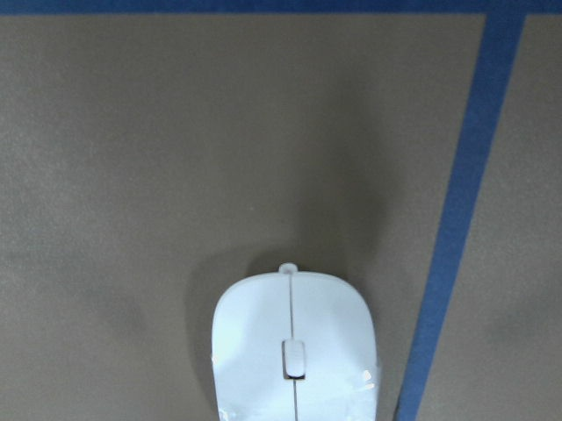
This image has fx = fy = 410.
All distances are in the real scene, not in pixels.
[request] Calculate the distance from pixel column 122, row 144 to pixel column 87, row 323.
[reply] Roughly 3.2 inches in a straight line.
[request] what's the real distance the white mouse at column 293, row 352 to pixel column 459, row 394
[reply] Around 3.6 inches.
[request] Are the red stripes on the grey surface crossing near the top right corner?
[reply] The stripes there are blue, not red.
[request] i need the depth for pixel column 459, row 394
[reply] Roughly 7.0 inches.
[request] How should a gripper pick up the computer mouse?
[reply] Grip it gently by its left and right sides, keeping pressure off the buttons and scroll wheel.
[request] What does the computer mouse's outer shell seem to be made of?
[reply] Smooth, hard plastic
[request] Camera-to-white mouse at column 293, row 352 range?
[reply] It's 5.3 inches away.
